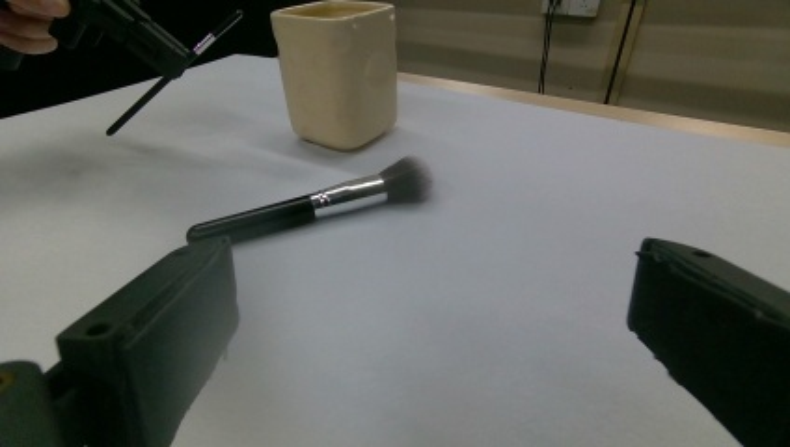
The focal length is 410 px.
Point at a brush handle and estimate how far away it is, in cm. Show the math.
Pixel: (280, 216)
Edges: (189, 240), (312, 208)
Size in the image = sqrt((312 - 189)^2 + (240 - 208)^2) = 127 px
True size ≈ 7.7 cm
Distance from the camera = focal length * true size / size in the image = 410 * 7.7 / 127 = 24.9 cm
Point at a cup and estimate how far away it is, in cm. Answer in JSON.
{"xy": [332, 34], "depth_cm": 29.5}
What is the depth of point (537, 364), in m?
0.18
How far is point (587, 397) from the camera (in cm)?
16.5
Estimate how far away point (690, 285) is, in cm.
7.2
